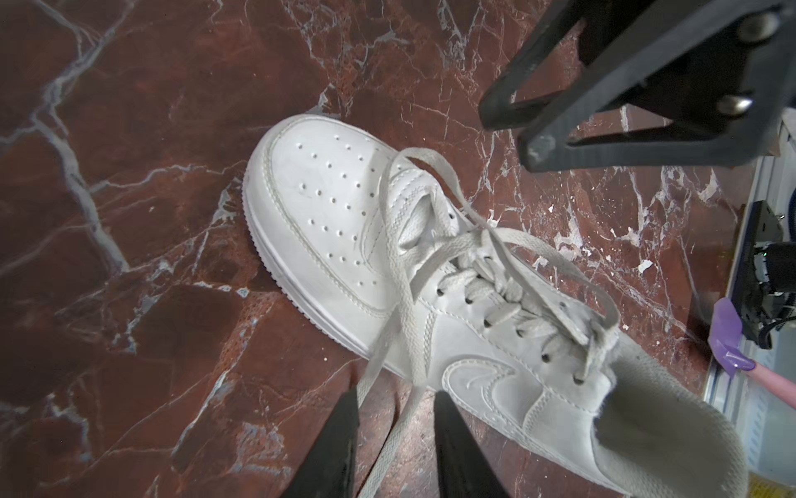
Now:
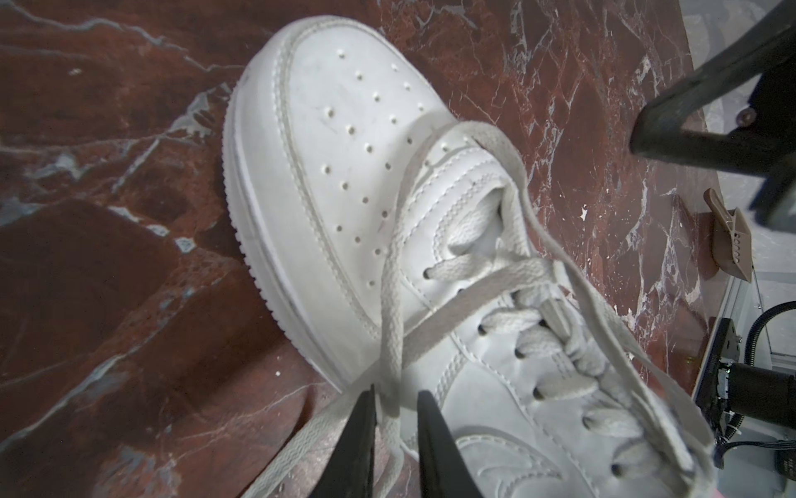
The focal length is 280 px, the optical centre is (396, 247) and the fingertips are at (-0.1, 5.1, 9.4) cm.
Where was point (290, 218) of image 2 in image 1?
[299, 257]
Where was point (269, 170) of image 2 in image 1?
[278, 233]
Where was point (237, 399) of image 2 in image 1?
[303, 381]
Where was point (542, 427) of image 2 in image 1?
[494, 344]
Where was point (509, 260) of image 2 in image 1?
[444, 242]
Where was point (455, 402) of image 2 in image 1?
[439, 343]
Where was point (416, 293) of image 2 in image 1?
[390, 281]
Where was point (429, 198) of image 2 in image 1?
[379, 219]
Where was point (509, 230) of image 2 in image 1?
[438, 222]
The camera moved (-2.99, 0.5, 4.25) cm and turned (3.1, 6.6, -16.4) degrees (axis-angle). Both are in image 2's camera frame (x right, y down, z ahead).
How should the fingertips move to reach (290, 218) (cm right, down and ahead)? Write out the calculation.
Same point in image 1: (299, 257)
Lens distortion: small
Without the rotation = (299, 257) rotated by (-3.1, -6.6, 16.4) degrees = (261, 239)
Parallax in x = 261 - 290 = -29 px
Pixels from centre = 261 - 396 = -135 px
Depth = (focal length · move right - pixels from centre · move ahead) / parallax = (280 · (-2.99) - (-135) · 4.25) / (-29) = (-837.2 - (-573.75)) / (-29) = -263.45 / (-29) = 9.1 cm
Right of the camera = (x - centre x) · depth / focal length = (290 - 396) · 9.1 / 280 = -3.4 cm
Down from the camera = (y - centre y) · depth / focal length = (218 - 247) · 9.1 / 280 = -0.9 cm
From the fingertips = (right, down, depth) - fingertips = (-3.4, -0.9, 9.1) - (-0.1, 5.1, 9.4) = (-3.3, -6.0, -0.3) cm
Between the fingers? no
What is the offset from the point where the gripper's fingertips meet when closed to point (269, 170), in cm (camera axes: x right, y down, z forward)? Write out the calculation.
Same point in image 1: (278, 233)
Lens distortion: small, but non-square pixels can throw off triangulation
Estimated depth ≈ 8.9 cm
Right of the camera ≈ -4.1 cm
Down from the camera ≈ -2.3 cm
From the fingertips = (right, down, depth) - fingertips = (-4.1, -2.3, 8.9) - (-0.1, 5.1, 9.4) = (-4.0, -7.4, -0.5) cm
Between the fingers? no
